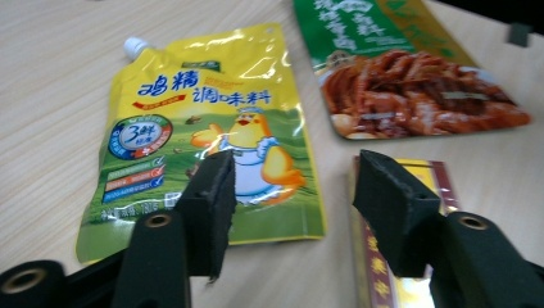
the yellow spouted pouch near column 193, row 116 vs the red-and-green meat pouch near column 409, row 82 nearer	the yellow spouted pouch
true distance the yellow spouted pouch near column 193, row 116 to the small gold-and-red packet near column 375, row 275	14.8 centimeters
the surface at column 466, row 256 camera depth	5.6 centimeters
camera distance difference the surface at column 14, row 40 vs the small gold-and-red packet near column 375, row 275	13.9 centimeters
Euclidean the surface at column 14, row 40–the red-and-green meat pouch near column 409, row 82	37.8 centimeters
farther from camera (the surface at column 497, row 130 vs the surface at column 63, row 249)	the surface at column 497, row 130
